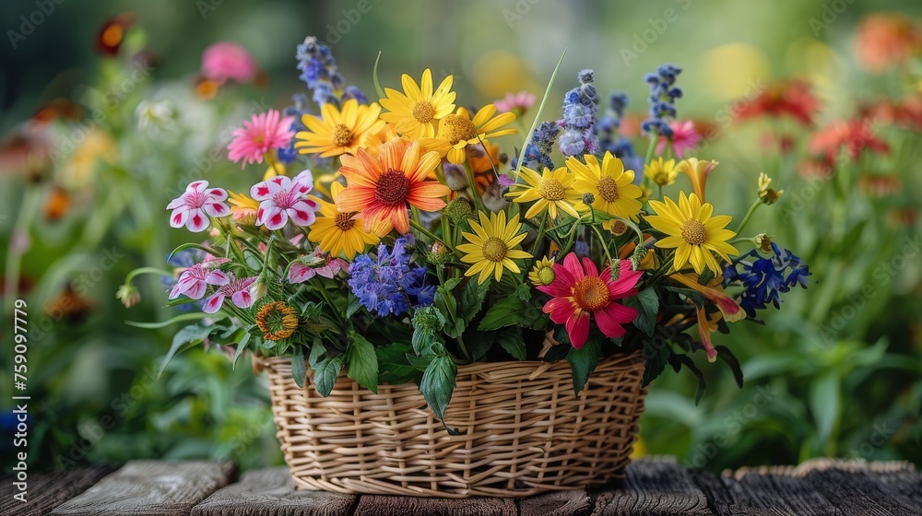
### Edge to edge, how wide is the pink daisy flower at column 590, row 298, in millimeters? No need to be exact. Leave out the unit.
75

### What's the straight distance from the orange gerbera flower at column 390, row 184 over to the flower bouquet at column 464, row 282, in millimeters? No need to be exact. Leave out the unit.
109

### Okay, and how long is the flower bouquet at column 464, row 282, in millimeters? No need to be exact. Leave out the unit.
546

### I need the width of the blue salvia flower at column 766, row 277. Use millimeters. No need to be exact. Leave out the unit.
69

